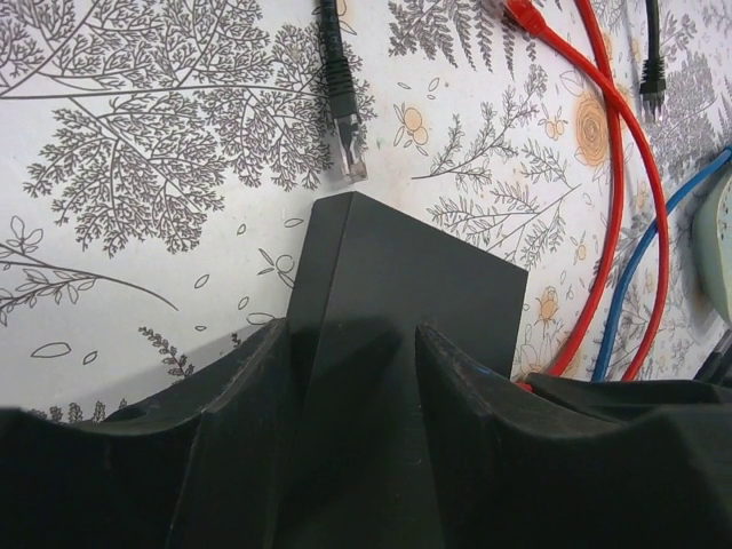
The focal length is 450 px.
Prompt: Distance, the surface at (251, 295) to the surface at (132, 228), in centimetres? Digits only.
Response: 4.2

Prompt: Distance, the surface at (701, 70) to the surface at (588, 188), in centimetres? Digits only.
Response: 22.4

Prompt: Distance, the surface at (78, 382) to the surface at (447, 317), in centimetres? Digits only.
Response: 12.0

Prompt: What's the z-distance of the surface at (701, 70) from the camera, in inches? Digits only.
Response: 15.1

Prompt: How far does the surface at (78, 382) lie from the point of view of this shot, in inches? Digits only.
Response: 4.8

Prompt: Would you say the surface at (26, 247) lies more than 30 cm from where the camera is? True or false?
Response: False.

